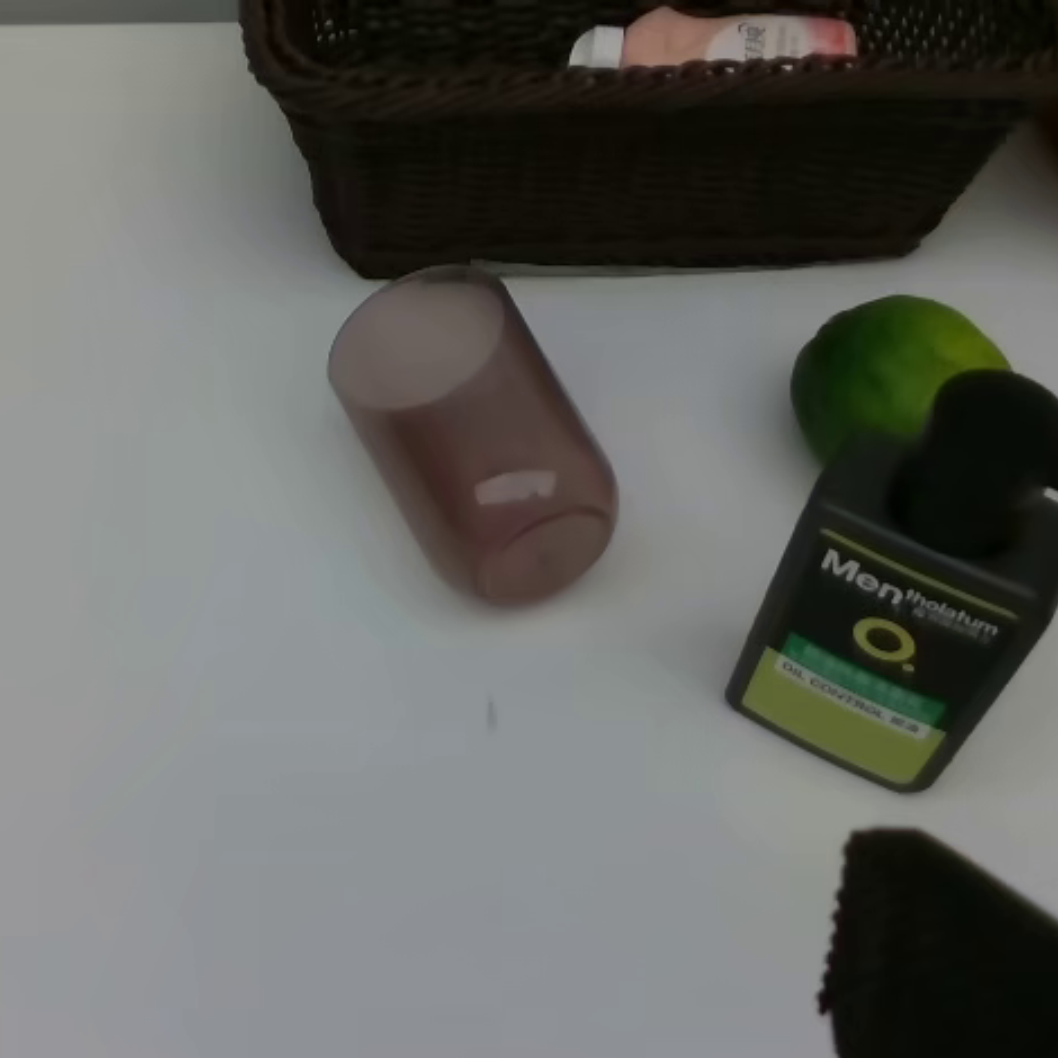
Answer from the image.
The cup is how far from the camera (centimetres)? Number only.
40.5
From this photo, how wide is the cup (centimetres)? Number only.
6.1
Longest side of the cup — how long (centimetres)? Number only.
11.3
